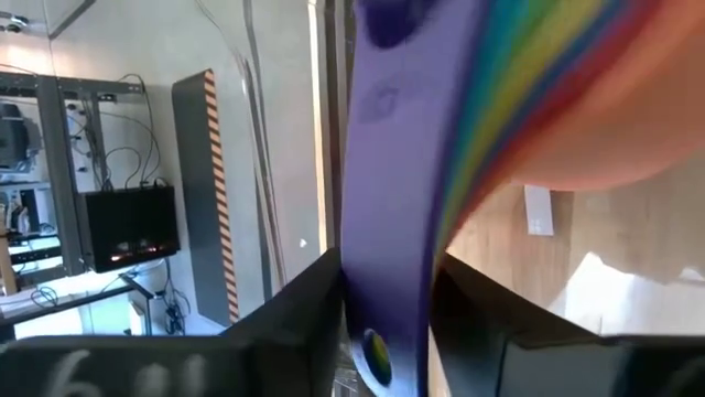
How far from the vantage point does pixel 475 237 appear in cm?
16.2

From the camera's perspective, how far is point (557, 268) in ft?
0.464

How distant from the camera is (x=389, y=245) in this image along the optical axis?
0.246 ft

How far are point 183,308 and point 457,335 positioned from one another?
9.360 ft

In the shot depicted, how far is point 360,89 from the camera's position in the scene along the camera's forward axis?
0.074 m

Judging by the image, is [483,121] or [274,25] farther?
[274,25]

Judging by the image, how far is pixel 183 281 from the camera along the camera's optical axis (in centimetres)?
248.0

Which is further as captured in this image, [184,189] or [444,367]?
[184,189]

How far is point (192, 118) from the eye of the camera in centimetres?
211.7

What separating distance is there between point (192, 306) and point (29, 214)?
1340 mm

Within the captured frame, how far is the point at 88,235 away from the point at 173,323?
91.3 centimetres

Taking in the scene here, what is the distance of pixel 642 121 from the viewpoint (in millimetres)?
108

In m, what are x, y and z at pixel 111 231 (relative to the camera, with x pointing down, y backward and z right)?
(0.179, -2.155, -1.480)

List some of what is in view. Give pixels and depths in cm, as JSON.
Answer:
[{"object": "purple handle", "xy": [386, 221], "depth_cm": 7.4}, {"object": "rainbow", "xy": [529, 89], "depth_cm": 7.4}]

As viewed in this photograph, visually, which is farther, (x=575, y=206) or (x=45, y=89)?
(x=45, y=89)

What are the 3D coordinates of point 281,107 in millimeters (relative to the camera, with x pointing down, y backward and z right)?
(-426, -1617, -332)

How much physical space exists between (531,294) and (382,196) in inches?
4.32

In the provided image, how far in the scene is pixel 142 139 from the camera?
8.060 feet
